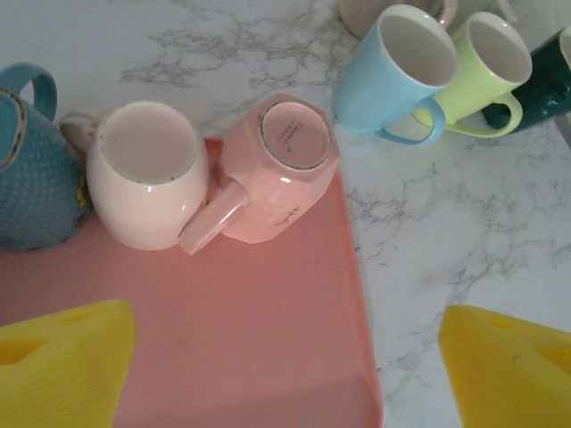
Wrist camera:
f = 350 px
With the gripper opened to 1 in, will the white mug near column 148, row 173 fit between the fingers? No.
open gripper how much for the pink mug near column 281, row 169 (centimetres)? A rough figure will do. 6 cm.
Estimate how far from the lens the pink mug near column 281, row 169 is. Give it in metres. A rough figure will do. 0.20 m.
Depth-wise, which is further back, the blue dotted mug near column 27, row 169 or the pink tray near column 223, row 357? The pink tray.
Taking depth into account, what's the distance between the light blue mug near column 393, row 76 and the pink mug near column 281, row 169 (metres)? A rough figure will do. 0.15 m.
